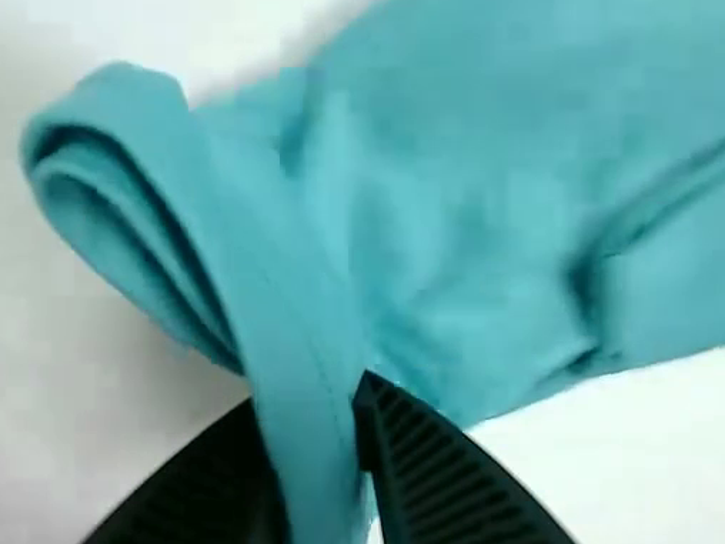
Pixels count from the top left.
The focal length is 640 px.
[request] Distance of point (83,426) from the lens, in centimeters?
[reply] 23.6 cm
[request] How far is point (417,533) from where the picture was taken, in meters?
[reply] 0.086 m
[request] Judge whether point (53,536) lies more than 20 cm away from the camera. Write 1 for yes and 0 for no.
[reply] 1
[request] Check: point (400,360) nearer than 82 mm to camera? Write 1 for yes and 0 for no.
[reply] 0
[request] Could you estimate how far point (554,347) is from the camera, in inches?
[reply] 7.8 in
